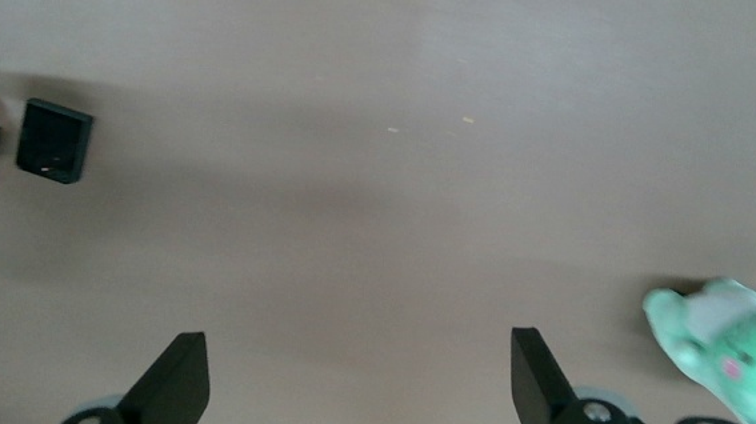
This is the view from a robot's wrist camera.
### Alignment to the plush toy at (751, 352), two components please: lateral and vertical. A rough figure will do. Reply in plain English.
Needs 301 mm right and 131 mm down to point at the plush toy at (751, 352).

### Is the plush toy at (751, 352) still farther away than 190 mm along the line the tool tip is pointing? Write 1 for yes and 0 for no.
1

